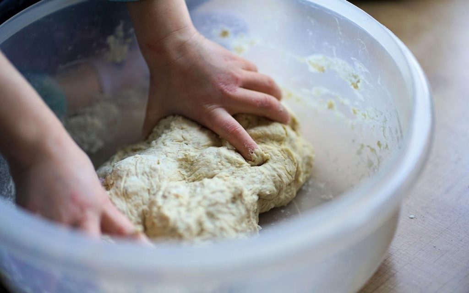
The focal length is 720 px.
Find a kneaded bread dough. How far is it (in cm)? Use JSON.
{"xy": [206, 178], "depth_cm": 64.9}
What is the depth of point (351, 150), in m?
0.77
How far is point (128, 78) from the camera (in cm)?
85.1
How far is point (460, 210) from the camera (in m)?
0.71
